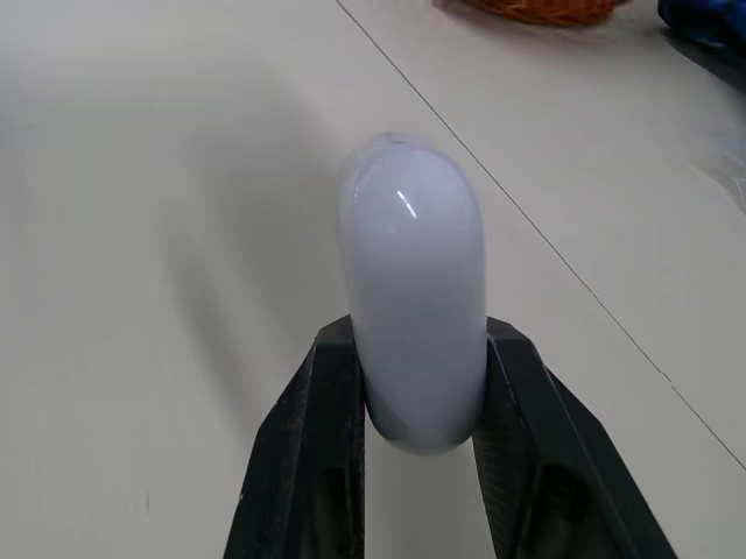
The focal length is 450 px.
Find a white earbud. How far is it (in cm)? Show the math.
Pixel: (410, 221)
Edges: (350, 299), (483, 286)
Size in pixels = sqrt((483 - 350)^2 + (299 - 286)^2) = 134 px
Physical size ≈ 2.1 cm
Distance from the camera = focal length * physical size / size in pixels = 450 * 2.1 / 134 = 7.1 cm
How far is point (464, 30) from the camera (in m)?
0.39
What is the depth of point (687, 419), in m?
0.20
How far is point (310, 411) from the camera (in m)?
0.06
